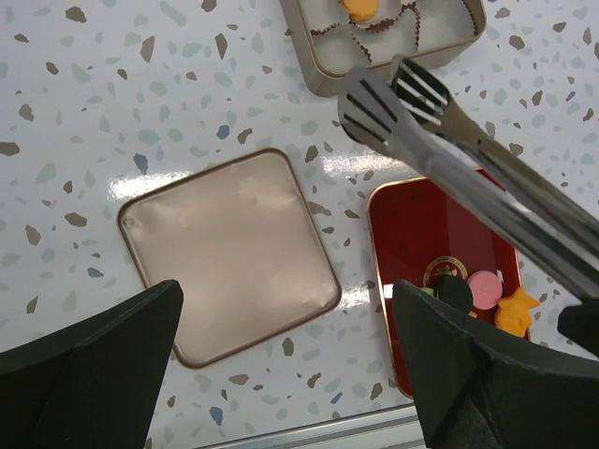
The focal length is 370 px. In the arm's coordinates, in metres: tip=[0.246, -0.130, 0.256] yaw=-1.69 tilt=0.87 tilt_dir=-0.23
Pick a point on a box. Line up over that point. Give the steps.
Box: at (314, 66)
Where the gripper would land: (264, 254)
Error right in the image ~ 0.044 m
Error up in the image ~ 0.181 m
Image right, in the arm's axes = (cos(yaw), sin(yaw)) = (cos(-1.69), sin(-1.69)) = (-0.119, -0.993)
Image up, in the arm's axes = (-sin(yaw), cos(yaw)) = (0.993, -0.119)
Move = error right * image right + error up * image up = 0.044 * (-0.119, -0.993) + 0.181 * (0.993, -0.119) = (0.174, -0.065) m
New position = tip + move = (0.246, -0.130) + (0.174, -0.065) = (0.420, -0.195) m
Distance to move = sqrt(0.174**2 + (-0.065)**2) = 0.186 m
Lined up to begin with (within 0.02 m)? 0.186 >= 0.02, so no
